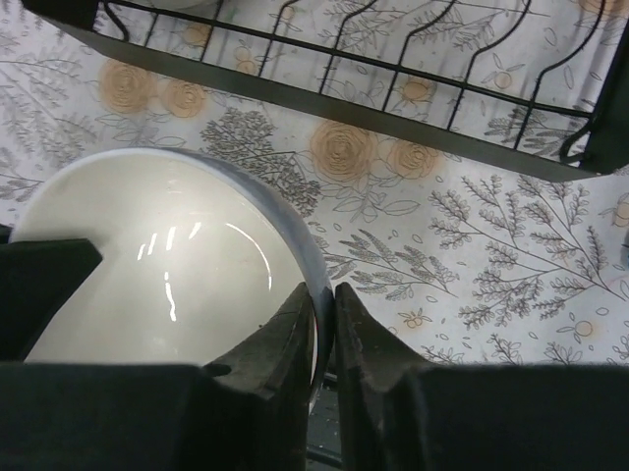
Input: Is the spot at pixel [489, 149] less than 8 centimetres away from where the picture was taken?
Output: no
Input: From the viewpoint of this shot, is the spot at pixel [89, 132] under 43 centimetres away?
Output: yes
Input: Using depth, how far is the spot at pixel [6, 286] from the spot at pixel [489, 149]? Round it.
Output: Roughly 19 centimetres in a straight line.
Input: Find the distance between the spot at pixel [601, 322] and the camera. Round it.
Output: About 23 centimetres.
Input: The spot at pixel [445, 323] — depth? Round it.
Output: Looks like 25 centimetres.
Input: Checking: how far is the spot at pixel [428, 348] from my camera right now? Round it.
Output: Around 25 centimetres.
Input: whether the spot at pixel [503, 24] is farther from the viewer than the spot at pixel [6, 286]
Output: yes
